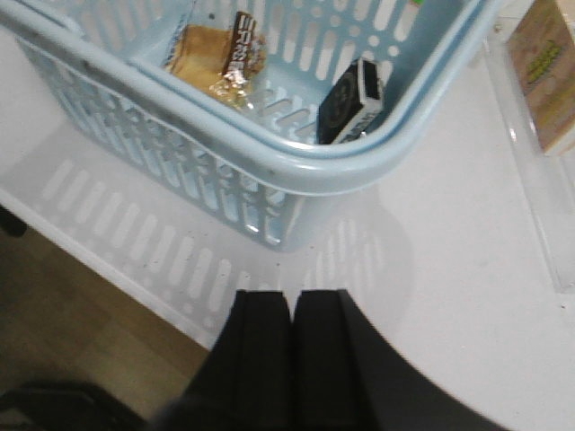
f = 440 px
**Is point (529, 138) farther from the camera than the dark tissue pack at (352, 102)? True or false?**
true

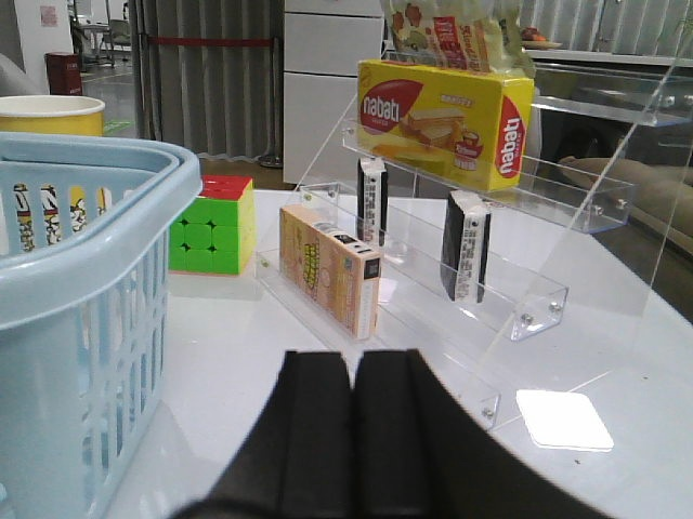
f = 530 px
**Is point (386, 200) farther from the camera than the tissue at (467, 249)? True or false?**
true

